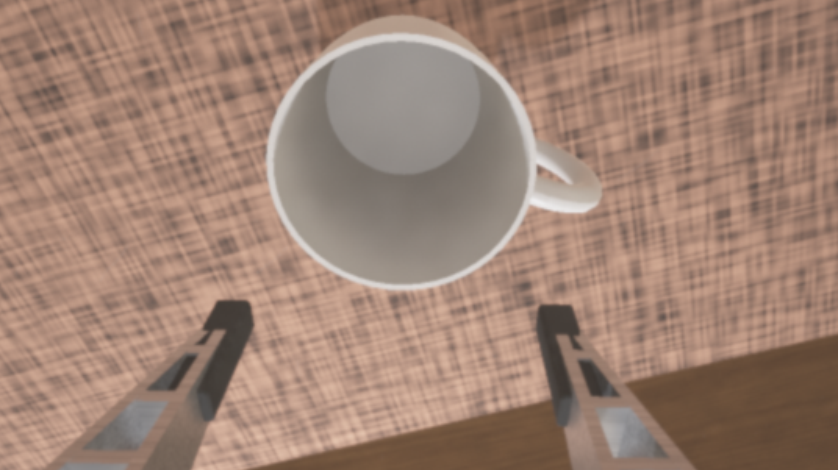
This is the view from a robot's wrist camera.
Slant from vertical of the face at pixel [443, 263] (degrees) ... 0°
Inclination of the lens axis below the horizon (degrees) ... 64°
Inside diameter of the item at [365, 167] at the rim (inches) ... 3.0 inches
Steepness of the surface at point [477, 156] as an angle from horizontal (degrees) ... 86°
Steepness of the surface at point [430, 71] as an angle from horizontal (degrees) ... 0°
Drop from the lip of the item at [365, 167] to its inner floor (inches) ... 3.8 inches
